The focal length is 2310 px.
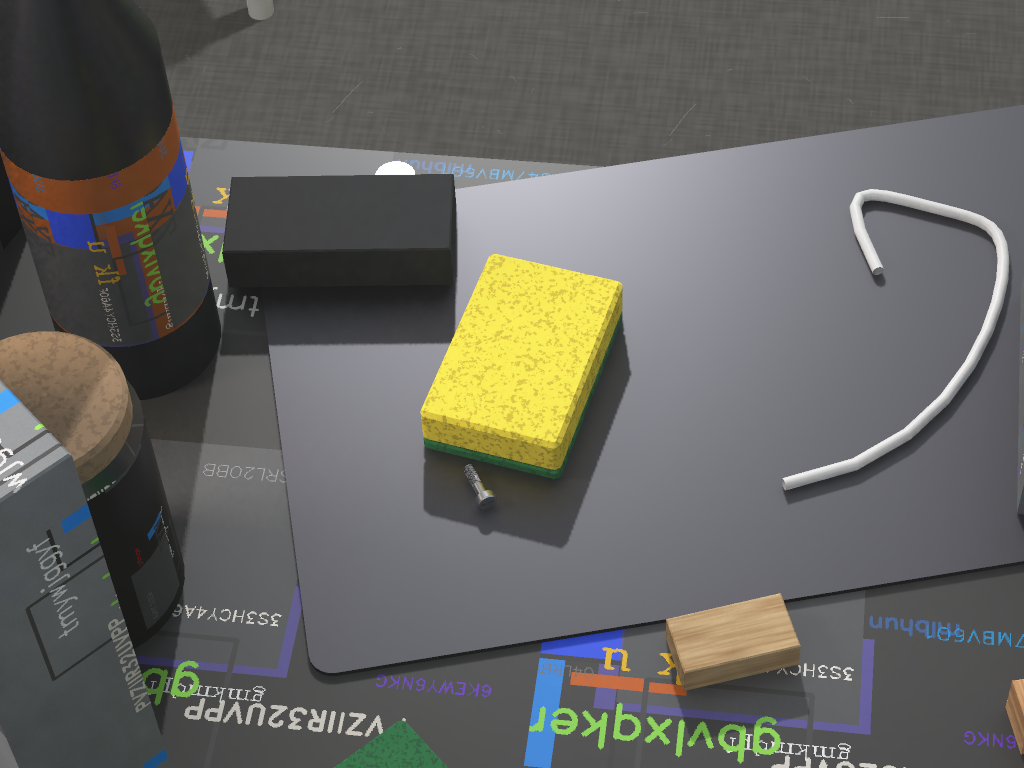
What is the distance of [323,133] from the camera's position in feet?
7.869

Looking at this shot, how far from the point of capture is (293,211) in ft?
3.646

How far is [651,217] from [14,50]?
34.5 cm

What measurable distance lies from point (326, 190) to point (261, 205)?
0.106ft

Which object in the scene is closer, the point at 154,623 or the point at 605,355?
the point at 154,623

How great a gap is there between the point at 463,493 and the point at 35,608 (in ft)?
1.041

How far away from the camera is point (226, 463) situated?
3.467ft

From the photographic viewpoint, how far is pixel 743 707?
3.175 ft

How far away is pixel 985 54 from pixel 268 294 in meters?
1.485

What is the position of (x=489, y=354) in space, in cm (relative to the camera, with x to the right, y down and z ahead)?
(-1.0, -1.3, 105.3)

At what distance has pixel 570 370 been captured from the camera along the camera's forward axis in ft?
3.430

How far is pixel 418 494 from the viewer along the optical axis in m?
1.038

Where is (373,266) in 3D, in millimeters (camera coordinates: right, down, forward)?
(-66, -56, 1103)

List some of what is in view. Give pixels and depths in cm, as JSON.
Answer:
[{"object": "block", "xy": [732, 642], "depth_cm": 96.9}, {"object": "box", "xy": [340, 230], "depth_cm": 110.3}]

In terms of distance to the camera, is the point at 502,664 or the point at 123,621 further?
the point at 502,664

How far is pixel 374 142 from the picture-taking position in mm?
2388

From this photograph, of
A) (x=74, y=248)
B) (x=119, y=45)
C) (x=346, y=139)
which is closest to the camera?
(x=119, y=45)

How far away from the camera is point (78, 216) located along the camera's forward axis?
0.981 meters
